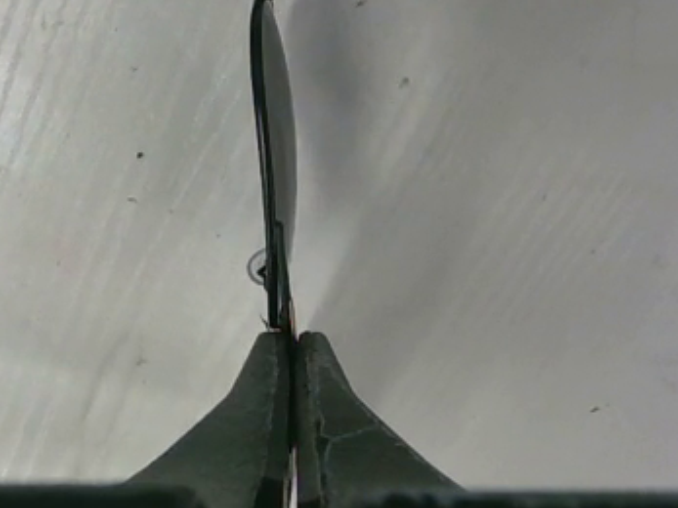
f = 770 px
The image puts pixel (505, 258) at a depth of 7.8 inches.
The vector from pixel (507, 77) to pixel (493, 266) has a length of 1.9 inches.
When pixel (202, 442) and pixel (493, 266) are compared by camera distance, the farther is pixel (493, 266).
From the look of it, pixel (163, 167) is 7.2 inches from the camera.
